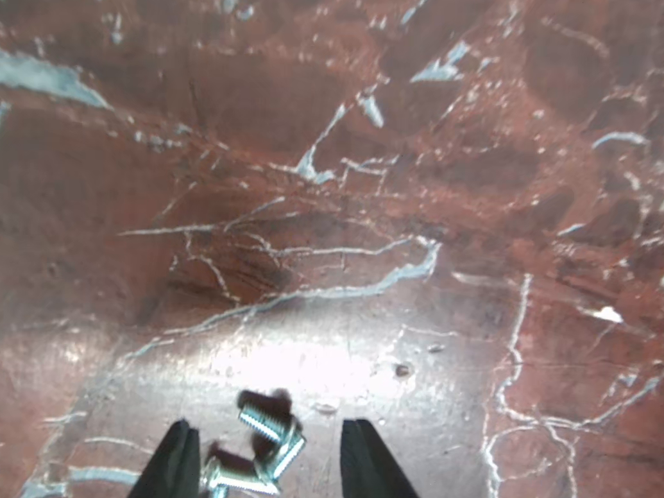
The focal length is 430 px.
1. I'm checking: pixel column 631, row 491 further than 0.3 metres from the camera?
no
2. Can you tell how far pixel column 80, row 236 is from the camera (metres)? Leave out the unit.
0.103
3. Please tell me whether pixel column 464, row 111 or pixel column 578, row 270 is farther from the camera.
pixel column 578, row 270
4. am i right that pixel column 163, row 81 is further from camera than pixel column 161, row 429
no
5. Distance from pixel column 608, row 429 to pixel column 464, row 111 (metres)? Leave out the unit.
0.118
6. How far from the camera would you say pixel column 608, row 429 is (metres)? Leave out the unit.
0.170
